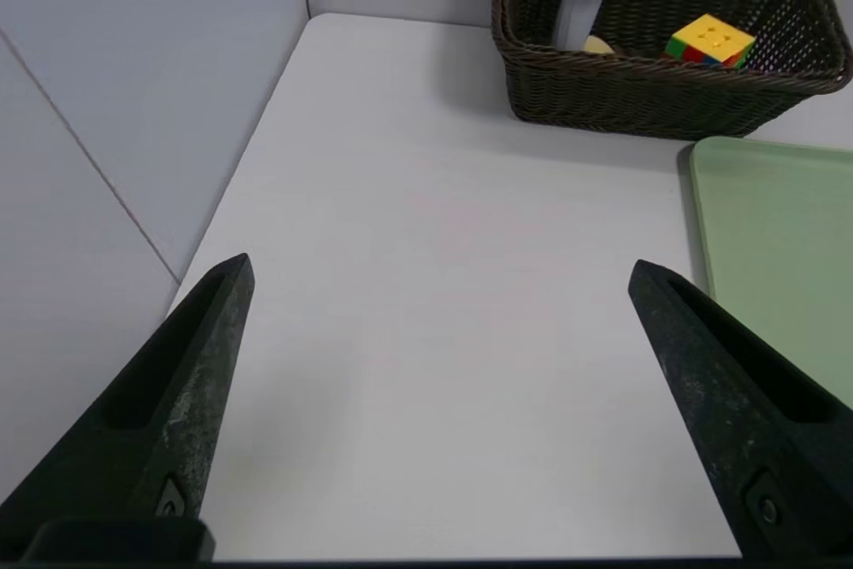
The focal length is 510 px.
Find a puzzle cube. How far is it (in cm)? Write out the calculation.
Pixel: (708, 42)
Edges: (678, 30), (743, 62)
Size in the image = √((743 − 678)² + (62 − 30)²) = 72 px
Actual size ≈ 6.7 cm
Distance = focal length × actual size ÷ size in the image = 510 × 6.7 ÷ 72 = 47.5 cm
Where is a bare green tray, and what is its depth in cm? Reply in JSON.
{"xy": [802, 206], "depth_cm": 45.4}
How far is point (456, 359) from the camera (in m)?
0.379
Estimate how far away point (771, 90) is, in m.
0.417
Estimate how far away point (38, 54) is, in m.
0.246
